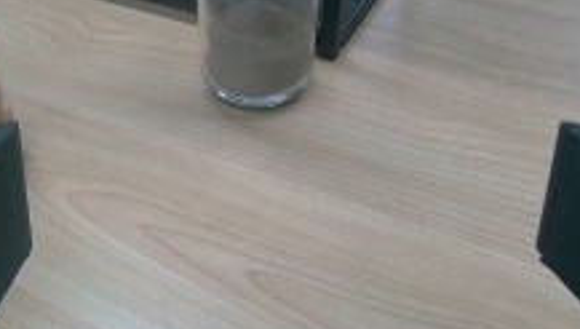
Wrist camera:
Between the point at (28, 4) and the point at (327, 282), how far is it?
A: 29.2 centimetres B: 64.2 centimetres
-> A
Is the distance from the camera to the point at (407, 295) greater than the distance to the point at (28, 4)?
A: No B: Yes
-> A
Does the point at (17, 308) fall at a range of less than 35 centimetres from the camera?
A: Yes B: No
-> A
